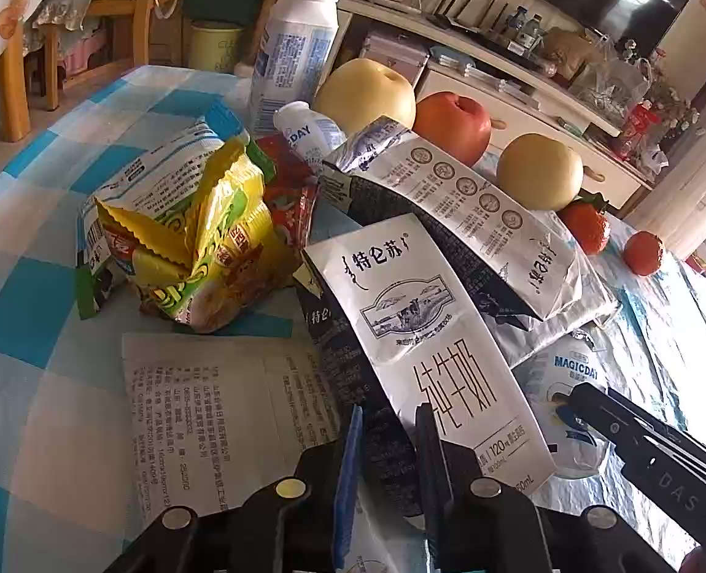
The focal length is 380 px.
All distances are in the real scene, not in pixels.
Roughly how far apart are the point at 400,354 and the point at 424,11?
1.549 metres

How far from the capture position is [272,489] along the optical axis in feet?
0.237

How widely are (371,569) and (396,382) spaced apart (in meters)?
0.067

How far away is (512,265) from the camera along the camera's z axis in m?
0.160

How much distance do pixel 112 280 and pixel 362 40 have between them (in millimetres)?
1286

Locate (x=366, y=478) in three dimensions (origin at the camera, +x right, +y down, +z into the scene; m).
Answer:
(0.004, 0.078, 0.139)

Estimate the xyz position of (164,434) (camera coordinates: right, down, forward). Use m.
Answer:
(-0.068, 0.049, 0.114)

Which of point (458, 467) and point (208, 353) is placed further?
point (208, 353)

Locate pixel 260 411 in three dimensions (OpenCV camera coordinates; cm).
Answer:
(-3.4, 4.5, 12.9)

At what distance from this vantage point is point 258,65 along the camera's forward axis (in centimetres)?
24.5

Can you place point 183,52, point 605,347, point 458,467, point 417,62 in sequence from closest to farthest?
1. point 458,467
2. point 605,347
3. point 417,62
4. point 183,52

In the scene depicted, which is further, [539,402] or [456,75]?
[456,75]

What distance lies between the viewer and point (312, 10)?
0.207 metres

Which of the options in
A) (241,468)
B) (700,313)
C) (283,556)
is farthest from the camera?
(700,313)

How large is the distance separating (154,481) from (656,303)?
467 millimetres

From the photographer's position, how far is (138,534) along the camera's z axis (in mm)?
100

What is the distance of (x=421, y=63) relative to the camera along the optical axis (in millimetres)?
1095

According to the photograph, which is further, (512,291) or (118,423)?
(512,291)

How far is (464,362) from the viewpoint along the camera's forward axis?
13.6 cm

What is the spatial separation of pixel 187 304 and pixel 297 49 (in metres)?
0.199

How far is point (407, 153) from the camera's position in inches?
6.65

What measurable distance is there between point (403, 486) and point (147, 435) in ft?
0.315

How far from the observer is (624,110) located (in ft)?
3.661
